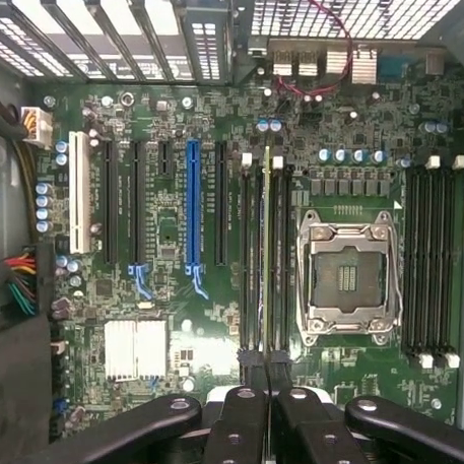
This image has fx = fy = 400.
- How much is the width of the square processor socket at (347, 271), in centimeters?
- Approximately 7.7 centimeters
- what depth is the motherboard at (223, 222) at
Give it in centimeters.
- Approximately 29.7 centimeters
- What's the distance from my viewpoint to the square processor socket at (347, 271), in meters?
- Approximately 0.301 meters
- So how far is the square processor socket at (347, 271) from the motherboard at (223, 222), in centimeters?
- Approximately 10.0 centimeters
